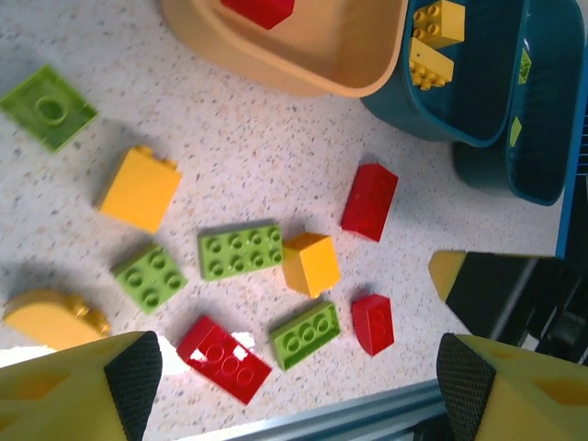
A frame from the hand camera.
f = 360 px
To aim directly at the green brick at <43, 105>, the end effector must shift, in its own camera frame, up.
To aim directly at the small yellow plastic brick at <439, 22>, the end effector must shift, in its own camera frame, up.
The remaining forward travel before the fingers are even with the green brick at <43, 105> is 11.3 cm.
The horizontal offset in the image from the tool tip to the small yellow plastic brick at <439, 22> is 12.8 cm to the right.
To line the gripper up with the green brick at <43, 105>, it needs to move 12.8 cm to the left.
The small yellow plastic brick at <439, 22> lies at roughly 32.8 cm from the camera.
